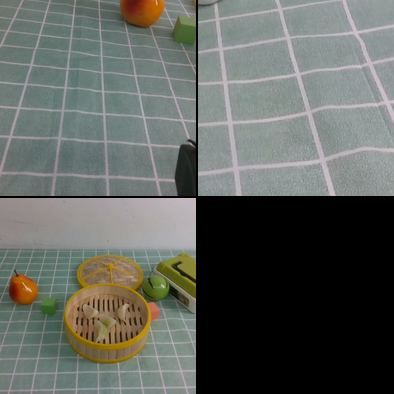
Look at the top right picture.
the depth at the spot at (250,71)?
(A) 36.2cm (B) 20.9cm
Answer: (A)
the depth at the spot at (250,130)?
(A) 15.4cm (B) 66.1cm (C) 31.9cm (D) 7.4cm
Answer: (C)
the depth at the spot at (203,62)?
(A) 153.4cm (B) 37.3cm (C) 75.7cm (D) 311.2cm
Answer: (B)
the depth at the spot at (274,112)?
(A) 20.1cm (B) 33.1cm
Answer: (B)
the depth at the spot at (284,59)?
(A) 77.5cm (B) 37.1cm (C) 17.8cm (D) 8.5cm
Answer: (B)
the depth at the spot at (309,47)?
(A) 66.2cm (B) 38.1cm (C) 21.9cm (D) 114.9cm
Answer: (B)
